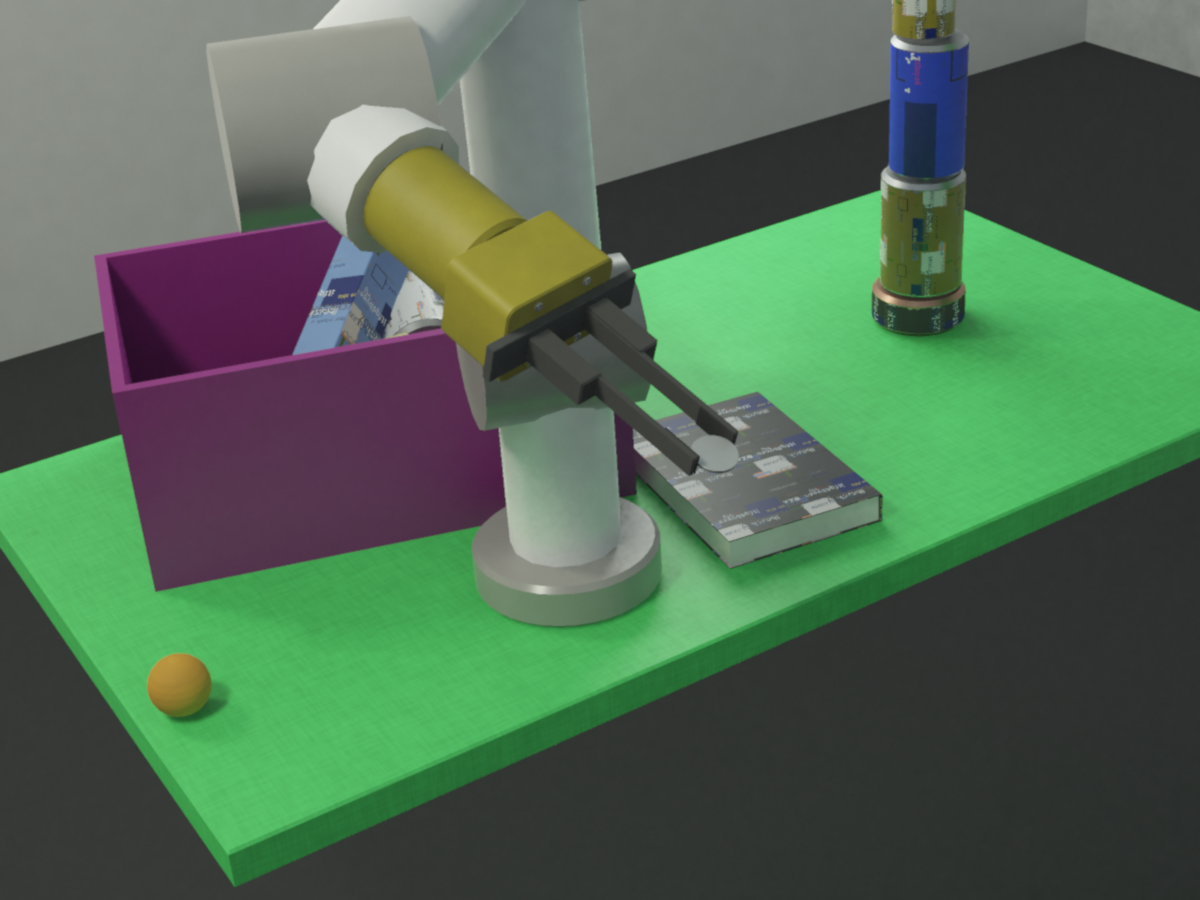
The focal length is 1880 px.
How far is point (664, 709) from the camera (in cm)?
265.2
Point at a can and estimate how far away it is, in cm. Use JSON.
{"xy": [921, 235], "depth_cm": 165.5}
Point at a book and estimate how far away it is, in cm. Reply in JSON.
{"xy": [764, 487], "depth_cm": 144.3}
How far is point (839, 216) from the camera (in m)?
1.953
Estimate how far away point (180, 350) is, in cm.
159.7
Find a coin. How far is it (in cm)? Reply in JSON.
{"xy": [716, 454], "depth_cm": 92.9}
